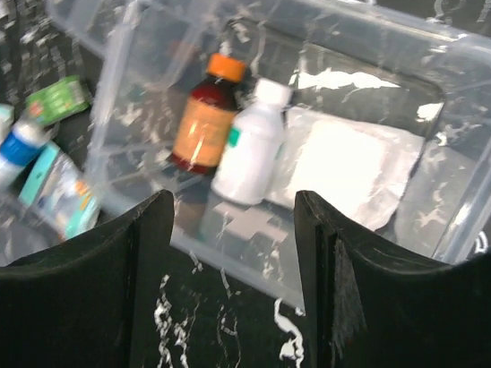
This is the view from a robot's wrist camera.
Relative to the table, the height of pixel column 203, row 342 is 0.000 m.
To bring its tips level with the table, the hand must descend 0.171 m.
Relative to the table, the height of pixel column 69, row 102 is 0.020 m.
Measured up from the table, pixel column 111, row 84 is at 0.121 m.
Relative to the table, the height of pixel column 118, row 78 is 0.118 m.
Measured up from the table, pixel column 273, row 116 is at 0.037 m.
